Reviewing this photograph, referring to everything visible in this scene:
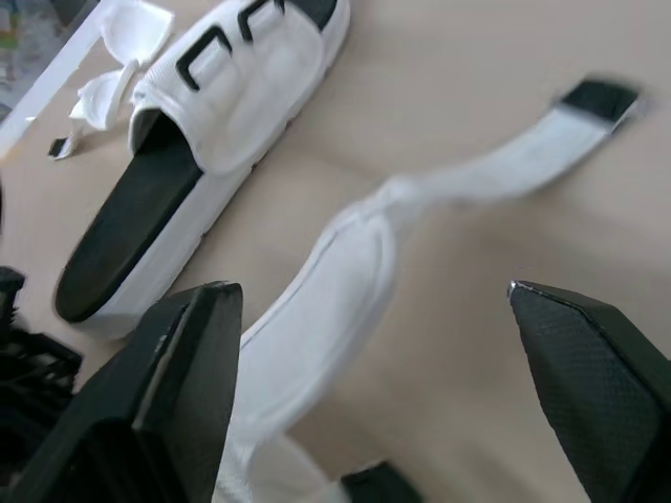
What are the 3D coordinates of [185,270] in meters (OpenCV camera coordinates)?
(-0.087, 0.010, 0.232)

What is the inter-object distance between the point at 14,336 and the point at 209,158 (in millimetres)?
118

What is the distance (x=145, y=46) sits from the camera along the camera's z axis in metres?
0.320

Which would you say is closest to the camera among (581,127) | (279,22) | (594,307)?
(594,307)

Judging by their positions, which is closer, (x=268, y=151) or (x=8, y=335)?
(x=8, y=335)

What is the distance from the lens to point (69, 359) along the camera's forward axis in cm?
19.0

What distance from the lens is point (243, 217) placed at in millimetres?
230

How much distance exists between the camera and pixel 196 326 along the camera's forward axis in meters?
0.070

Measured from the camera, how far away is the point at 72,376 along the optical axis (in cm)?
18.9

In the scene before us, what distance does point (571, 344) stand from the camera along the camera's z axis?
0.075 meters

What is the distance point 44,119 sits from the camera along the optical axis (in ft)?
1.475

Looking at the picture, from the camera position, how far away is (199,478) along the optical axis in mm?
67

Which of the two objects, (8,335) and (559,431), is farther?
(8,335)

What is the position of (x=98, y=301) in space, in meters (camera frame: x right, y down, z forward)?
(-0.125, 0.025, 0.211)

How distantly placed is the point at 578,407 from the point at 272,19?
0.218 meters

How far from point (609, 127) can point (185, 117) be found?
180 millimetres

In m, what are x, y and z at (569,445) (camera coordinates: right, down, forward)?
(0.043, 0.036, 0.075)

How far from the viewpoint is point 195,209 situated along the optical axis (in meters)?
0.218

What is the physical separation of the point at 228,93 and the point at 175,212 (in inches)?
2.62

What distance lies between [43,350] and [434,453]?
0.175 m

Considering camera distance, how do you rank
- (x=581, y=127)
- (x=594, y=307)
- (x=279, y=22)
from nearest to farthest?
1. (x=594, y=307)
2. (x=581, y=127)
3. (x=279, y=22)

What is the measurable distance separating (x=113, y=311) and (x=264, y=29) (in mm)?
167

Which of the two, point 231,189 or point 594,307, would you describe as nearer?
point 594,307
